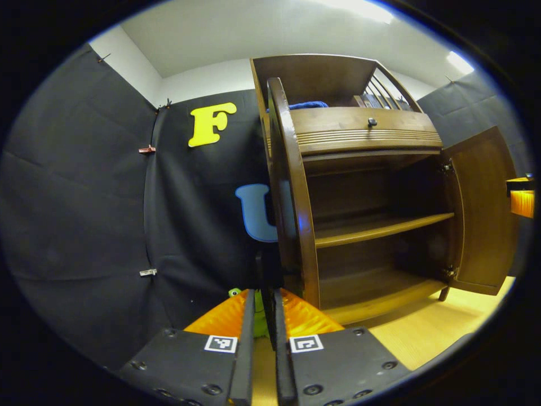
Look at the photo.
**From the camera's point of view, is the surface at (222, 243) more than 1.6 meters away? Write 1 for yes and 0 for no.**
0

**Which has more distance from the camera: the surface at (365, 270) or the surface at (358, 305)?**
the surface at (365, 270)

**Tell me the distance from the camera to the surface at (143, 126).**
0.762 meters

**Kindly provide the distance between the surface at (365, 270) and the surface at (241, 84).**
1.583 meters

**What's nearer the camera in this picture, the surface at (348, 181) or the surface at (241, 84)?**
the surface at (348, 181)

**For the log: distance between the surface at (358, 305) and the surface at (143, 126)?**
1.419 meters

